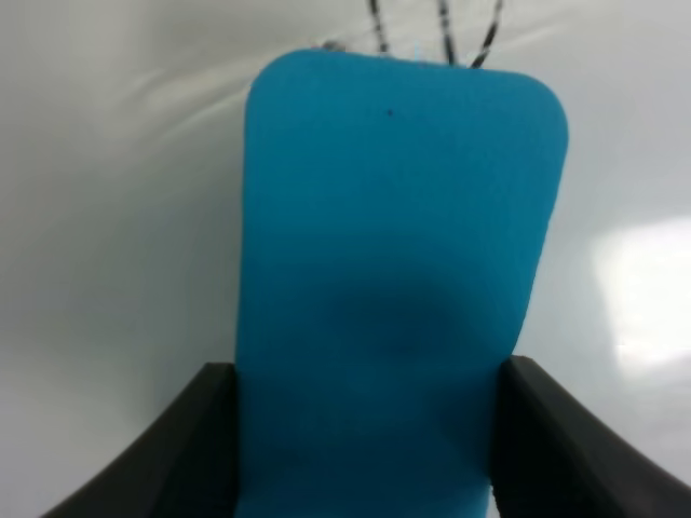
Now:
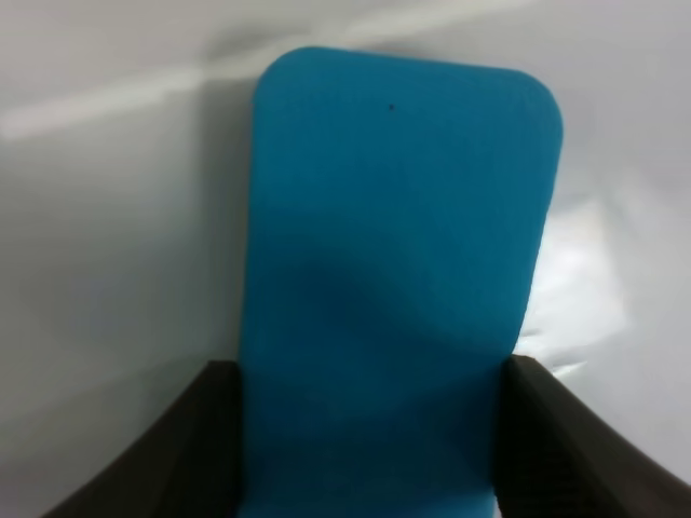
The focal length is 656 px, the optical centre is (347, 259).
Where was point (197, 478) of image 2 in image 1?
on the gripper
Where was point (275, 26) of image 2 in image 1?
out of view
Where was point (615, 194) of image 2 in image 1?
out of view
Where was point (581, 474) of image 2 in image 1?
on the gripper
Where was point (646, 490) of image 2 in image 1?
on the gripper
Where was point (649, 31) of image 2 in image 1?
out of view
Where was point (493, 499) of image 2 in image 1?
on the gripper
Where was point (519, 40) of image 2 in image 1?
out of view
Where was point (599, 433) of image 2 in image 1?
on the gripper
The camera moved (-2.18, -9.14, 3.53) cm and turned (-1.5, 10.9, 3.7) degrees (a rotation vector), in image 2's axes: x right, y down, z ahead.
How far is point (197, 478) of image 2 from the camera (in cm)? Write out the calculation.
In image 1: it moves with the camera, so can't triangulate
Depth by eye ≈ 8.7 cm
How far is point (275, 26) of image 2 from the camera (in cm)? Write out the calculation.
In image 1: out of view, so can't triangulate
Depth by eye ≈ 11.2 cm
